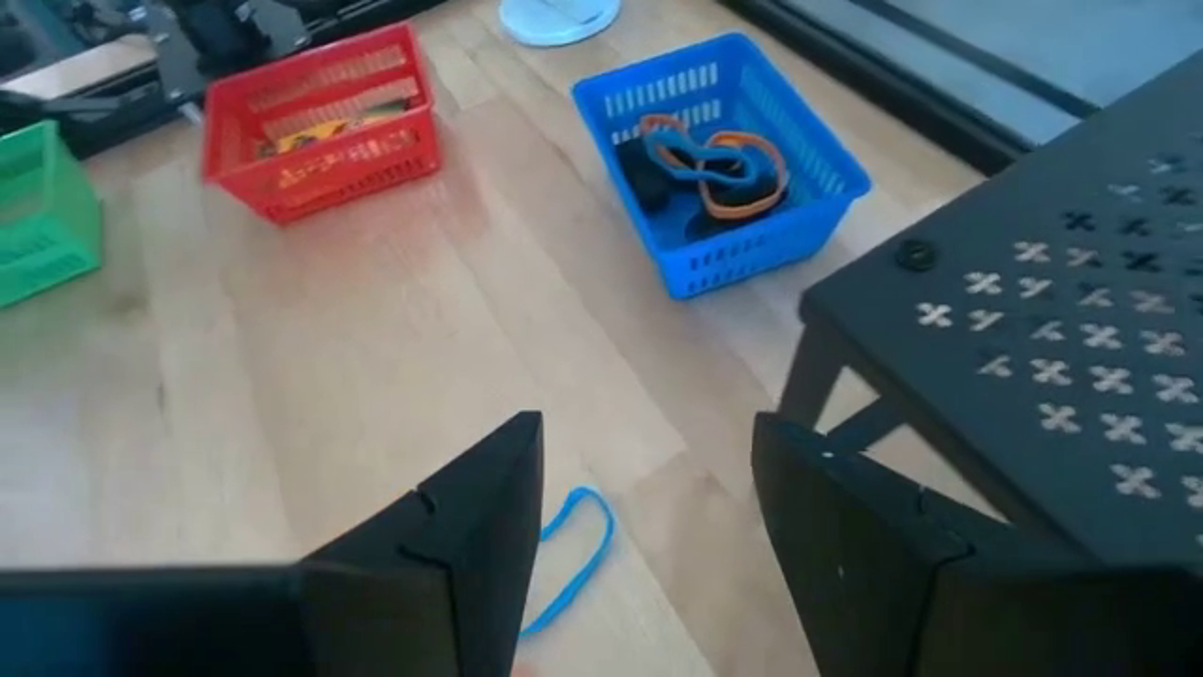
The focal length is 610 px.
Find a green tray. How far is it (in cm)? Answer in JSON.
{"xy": [47, 196], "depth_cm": 38.7}
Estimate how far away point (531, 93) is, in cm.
46.7
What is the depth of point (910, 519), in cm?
6.6
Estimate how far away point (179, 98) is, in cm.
49.1
